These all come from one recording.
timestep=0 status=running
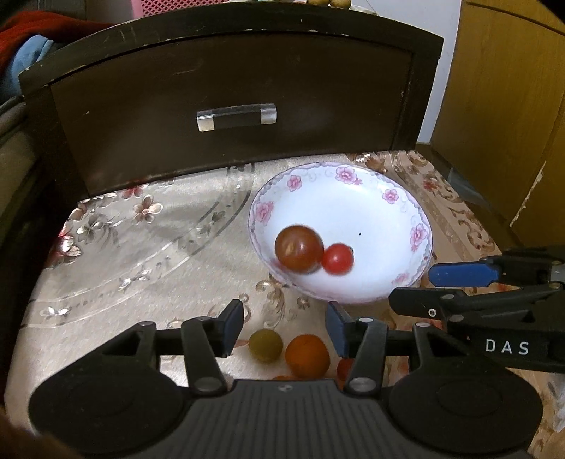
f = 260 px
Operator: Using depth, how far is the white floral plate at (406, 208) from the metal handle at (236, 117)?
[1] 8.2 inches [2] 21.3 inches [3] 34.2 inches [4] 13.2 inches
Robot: [1] 8.2 inches
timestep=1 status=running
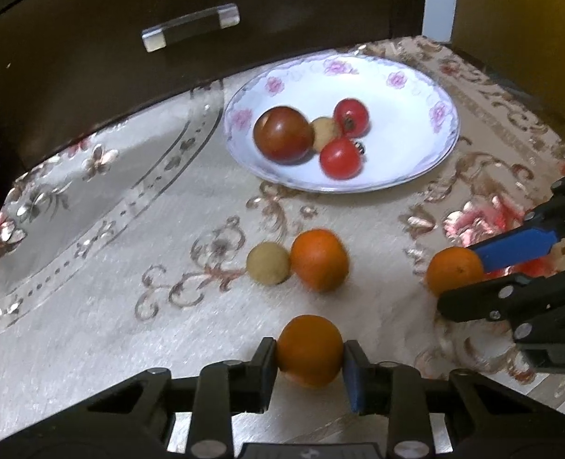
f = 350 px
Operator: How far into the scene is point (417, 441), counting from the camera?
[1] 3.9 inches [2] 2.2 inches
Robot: [2] 2.2 inches
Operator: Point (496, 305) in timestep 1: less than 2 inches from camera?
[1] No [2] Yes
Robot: [1] No
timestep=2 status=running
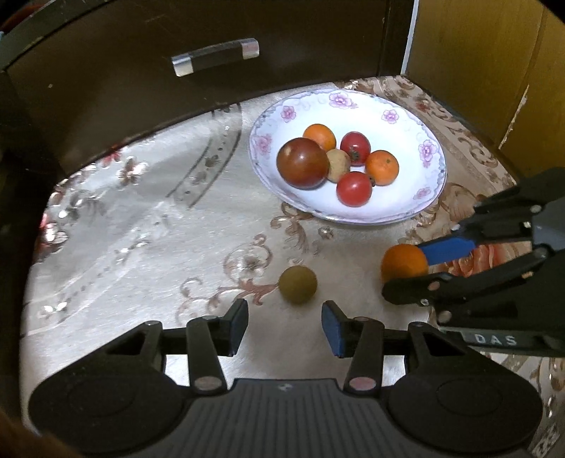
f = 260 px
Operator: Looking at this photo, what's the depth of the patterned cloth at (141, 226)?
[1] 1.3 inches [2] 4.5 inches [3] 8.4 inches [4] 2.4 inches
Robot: [3] 8.4 inches
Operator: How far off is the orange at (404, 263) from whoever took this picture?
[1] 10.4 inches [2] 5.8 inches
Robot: [2] 5.8 inches
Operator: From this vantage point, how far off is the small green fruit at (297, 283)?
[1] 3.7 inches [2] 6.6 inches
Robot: [2] 6.6 inches
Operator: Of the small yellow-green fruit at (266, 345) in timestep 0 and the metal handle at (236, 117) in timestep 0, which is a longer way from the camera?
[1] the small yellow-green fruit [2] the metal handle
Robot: [2] the metal handle
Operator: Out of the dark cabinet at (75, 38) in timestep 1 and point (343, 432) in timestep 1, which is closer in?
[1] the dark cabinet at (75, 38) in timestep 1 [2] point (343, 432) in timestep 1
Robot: [2] point (343, 432) in timestep 1
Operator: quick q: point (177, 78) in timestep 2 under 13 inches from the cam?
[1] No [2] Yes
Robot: [2] Yes
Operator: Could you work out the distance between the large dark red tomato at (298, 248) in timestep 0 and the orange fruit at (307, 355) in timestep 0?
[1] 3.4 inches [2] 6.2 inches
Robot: [1] 3.4 inches
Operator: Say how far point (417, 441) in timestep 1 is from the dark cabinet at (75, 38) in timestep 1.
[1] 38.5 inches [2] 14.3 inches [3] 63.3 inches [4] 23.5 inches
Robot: [2] 14.3 inches
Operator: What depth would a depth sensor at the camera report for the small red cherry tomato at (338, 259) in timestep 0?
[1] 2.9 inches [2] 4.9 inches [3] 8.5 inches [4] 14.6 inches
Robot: [3] 8.5 inches
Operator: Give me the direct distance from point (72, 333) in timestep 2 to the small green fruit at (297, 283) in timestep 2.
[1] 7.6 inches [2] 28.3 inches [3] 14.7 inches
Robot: [1] 7.6 inches
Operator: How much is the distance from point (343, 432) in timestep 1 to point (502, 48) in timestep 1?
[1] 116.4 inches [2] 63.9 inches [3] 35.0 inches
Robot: [3] 35.0 inches
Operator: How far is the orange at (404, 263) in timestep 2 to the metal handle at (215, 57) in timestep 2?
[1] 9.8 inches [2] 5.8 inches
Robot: [1] 9.8 inches
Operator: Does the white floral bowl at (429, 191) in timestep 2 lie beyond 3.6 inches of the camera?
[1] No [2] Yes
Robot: [2] Yes
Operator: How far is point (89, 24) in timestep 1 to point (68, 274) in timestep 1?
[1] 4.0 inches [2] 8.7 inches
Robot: [2] 8.7 inches
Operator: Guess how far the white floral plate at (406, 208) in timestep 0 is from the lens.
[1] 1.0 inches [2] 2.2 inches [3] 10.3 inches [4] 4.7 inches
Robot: [3] 10.3 inches
